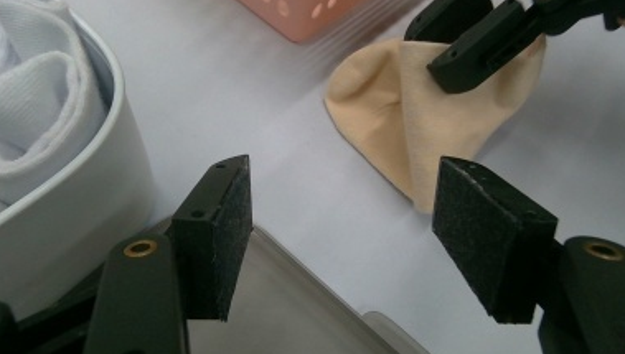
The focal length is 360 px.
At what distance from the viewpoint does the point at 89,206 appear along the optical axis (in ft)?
0.370

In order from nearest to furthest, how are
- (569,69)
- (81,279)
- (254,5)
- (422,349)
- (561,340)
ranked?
1. (561,340)
2. (81,279)
3. (422,349)
4. (254,5)
5. (569,69)

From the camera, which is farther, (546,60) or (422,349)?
(546,60)

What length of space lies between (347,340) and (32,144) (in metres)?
0.135

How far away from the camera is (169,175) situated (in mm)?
178

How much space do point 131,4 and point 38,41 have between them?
0.486 ft

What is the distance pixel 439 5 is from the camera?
169 mm

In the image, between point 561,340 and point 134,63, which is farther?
point 134,63

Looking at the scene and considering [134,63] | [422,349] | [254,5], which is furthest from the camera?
[254,5]

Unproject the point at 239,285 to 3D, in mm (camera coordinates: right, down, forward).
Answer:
(-32, 48, 158)

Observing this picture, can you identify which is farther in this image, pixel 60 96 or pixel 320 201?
pixel 320 201

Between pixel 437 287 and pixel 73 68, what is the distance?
0.565 feet

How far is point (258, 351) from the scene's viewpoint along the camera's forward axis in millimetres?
148

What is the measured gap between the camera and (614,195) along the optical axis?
0.730 feet

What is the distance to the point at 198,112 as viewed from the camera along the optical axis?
19.7 cm

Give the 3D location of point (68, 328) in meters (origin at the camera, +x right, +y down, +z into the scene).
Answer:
(-0.043, 0.027, 0.062)

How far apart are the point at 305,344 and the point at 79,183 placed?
108 mm

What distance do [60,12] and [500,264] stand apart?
136 mm

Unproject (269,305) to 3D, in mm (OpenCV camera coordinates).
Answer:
(-19, 56, 156)

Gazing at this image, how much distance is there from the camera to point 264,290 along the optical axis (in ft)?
0.521

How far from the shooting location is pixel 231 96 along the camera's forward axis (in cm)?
20.6

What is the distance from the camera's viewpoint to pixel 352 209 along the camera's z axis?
0.187 m

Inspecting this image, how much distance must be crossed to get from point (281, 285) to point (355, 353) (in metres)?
0.043
